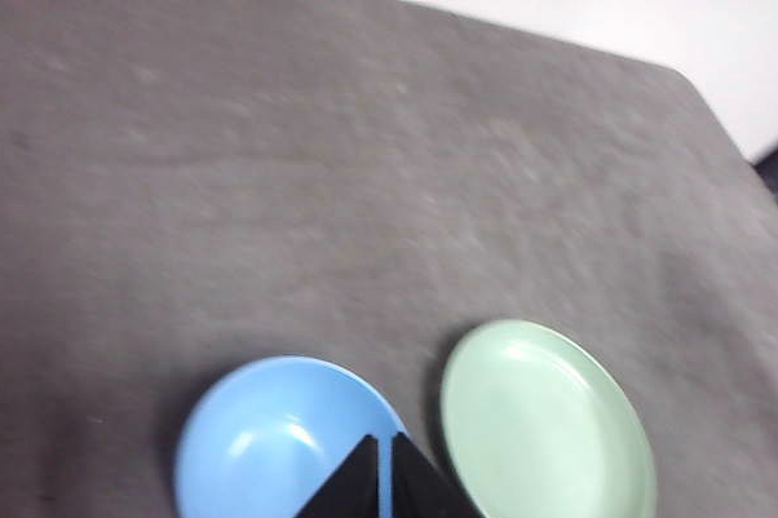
**Should someone behind the camera, looking the same way, grab the green plate at (547, 442) with their right or left hand to avoid reaching across their body?
1: left
2: right**
2

**If the green plate at (547, 442) were pushed a little toward the left edge of the frame, would it get farther from the centre?
1: no
2: yes**
1

